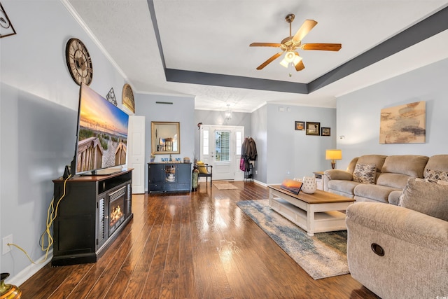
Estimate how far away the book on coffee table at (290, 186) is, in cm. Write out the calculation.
Edges: (282, 182), (300, 189)
True size ≈ 31.3 cm
Size in pixels = √((300 − 282)² + (189 − 182)²) = 19 px
Focal length ≈ 180 px
Distance = focal length × true size / size in pixels = 180 × 31.3 / 19 = 296.5 cm
